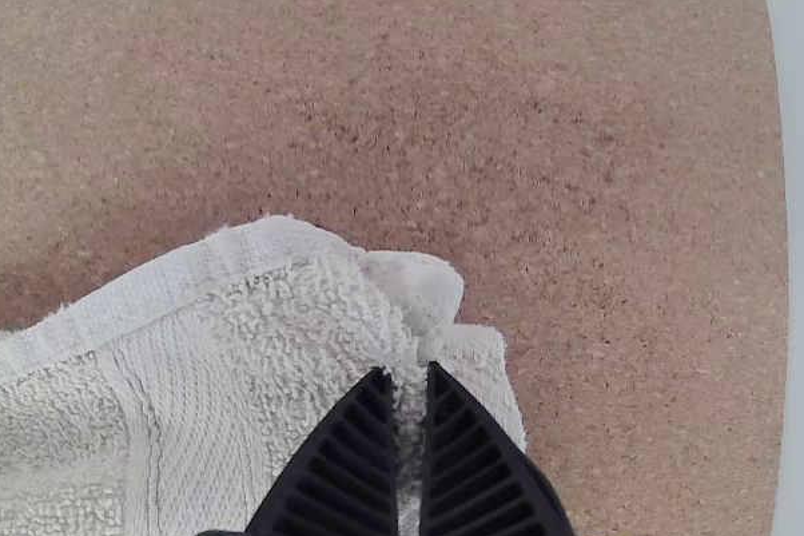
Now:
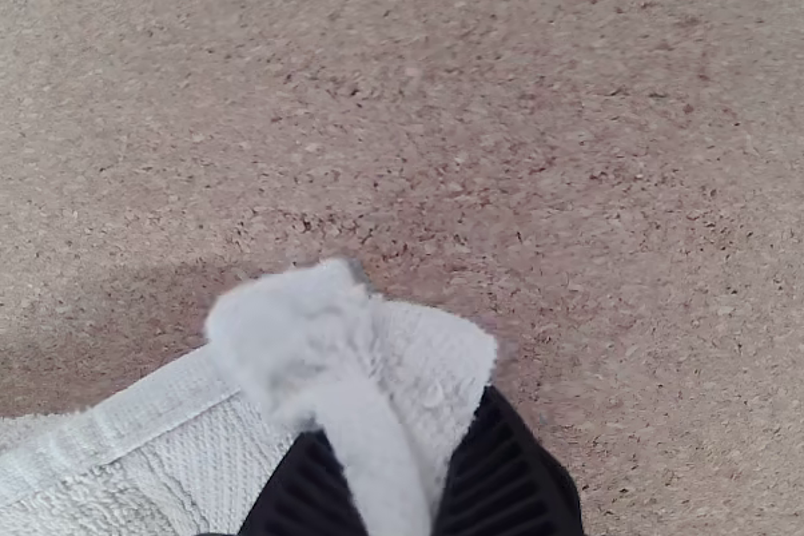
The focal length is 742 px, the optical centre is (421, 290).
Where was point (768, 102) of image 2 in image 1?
[656, 207]
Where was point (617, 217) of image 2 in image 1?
[526, 269]
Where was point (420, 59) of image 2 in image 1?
[407, 126]
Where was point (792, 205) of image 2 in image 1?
[661, 285]
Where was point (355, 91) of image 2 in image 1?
[355, 139]
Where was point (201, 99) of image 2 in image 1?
[238, 117]
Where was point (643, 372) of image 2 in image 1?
[529, 390]
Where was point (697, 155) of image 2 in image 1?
[593, 236]
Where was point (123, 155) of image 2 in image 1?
[167, 143]
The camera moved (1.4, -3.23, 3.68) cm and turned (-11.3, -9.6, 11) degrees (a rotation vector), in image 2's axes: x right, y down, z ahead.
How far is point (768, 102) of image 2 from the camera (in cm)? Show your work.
Same point in image 1: (656, 207)
Lens distortion: too large to triangulate
Depth ≈ 11.9 cm
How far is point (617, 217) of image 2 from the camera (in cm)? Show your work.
Same point in image 1: (526, 269)
Lens distortion: too large to triangulate
Depth ≈ 12.3 cm
